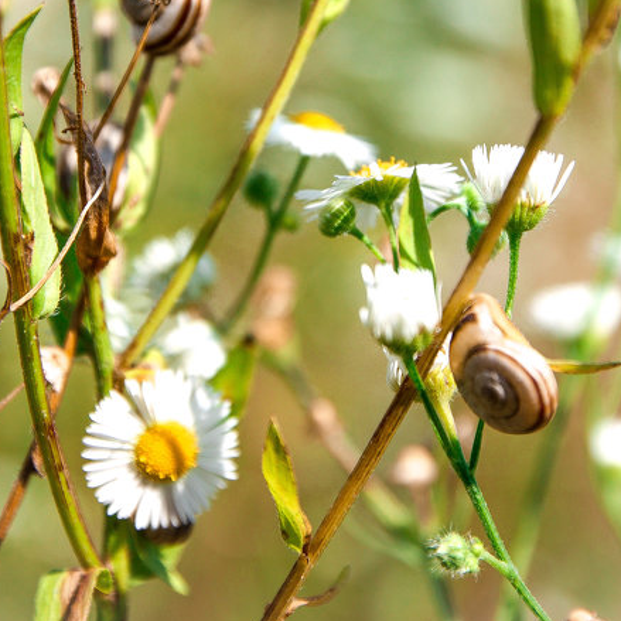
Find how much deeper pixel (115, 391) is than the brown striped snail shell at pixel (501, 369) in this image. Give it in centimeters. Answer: 5 cm
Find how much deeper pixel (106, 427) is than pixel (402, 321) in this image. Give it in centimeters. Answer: 3 cm
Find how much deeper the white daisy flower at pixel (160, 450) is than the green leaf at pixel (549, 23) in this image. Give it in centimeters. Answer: 6 cm
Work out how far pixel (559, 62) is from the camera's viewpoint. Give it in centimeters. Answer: 15 cm
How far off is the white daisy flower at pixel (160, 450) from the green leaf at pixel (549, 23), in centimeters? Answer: 8 cm
